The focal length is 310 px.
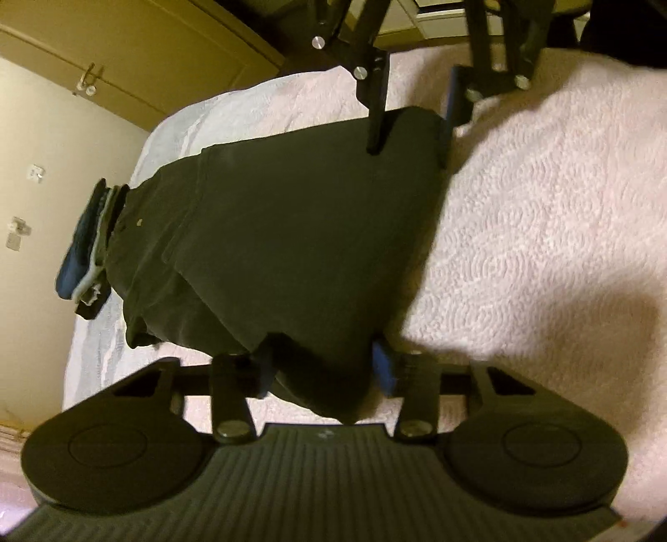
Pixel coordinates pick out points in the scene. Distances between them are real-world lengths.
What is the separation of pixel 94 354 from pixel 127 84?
1.517 meters

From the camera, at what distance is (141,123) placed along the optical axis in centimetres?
141.5

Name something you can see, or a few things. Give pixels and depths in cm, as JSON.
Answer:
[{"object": "pale bedspread", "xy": [541, 250], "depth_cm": 14.6}, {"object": "door", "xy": [125, 53], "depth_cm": 112.0}]

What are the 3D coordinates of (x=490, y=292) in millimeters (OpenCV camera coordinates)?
(91, 10, 159)

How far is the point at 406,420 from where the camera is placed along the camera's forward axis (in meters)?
0.066

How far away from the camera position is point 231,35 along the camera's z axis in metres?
1.512

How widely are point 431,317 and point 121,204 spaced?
0.862 meters

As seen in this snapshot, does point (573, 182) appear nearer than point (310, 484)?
No

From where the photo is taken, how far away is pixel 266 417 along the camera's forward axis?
228 millimetres

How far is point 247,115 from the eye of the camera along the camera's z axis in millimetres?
378

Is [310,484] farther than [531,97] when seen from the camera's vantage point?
No

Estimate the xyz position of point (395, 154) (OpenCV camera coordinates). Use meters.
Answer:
(0.044, -0.081, 0.195)

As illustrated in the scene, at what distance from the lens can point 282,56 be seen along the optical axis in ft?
5.932

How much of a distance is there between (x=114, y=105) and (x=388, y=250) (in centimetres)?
191.3

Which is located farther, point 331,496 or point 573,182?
point 573,182

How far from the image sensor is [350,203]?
19.9 centimetres

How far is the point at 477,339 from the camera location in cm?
15.7

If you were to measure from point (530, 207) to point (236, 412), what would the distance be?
181 mm
